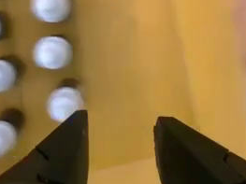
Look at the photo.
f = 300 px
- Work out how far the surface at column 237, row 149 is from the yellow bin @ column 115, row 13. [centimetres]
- 12.8cm
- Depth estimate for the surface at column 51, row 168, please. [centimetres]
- 6.5cm
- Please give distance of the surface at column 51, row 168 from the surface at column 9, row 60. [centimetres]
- 14.6cm
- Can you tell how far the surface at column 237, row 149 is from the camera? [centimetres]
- 22.4cm
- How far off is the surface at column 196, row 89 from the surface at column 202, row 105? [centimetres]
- 1.2cm
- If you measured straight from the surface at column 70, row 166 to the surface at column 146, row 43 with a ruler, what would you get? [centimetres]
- 14.4cm
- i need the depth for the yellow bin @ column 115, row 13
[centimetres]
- 19.2cm
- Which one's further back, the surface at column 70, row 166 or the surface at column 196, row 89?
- The surface at column 196, row 89
